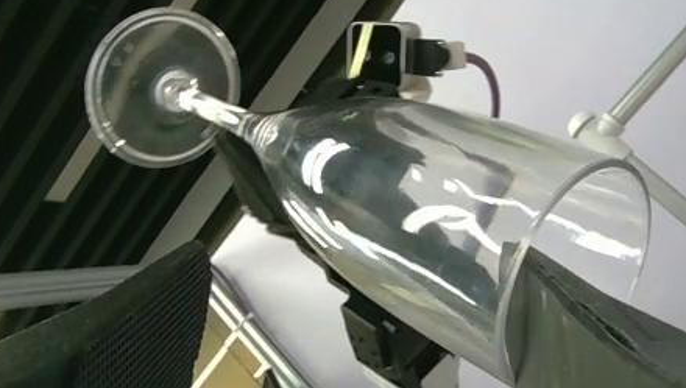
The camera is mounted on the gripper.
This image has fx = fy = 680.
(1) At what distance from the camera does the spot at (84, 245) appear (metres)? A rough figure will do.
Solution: Approx. 2.74 m.
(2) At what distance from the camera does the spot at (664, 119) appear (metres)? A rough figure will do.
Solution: Approx. 0.78 m.
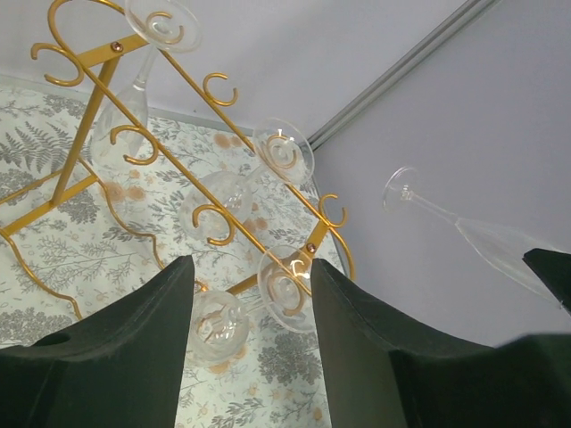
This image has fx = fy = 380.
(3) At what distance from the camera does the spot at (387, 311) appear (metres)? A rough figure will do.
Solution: Approx. 0.09 m.
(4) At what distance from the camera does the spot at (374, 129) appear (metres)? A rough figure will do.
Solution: Approx. 0.93 m.
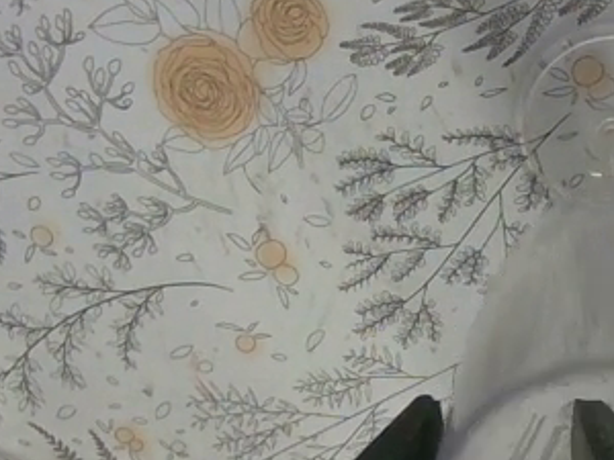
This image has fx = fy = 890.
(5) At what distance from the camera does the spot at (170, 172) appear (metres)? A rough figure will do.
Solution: Approx. 0.35 m.
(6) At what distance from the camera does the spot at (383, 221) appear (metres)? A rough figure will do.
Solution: Approx. 0.33 m.
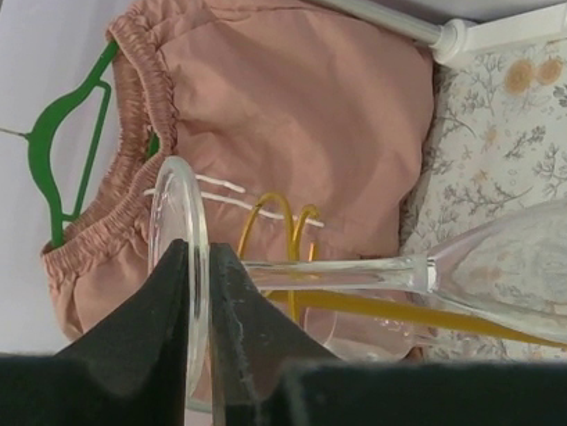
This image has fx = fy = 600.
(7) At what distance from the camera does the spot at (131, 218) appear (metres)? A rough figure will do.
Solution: Approx. 0.61 m.
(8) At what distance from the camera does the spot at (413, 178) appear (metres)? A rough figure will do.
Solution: Approx. 0.75 m.
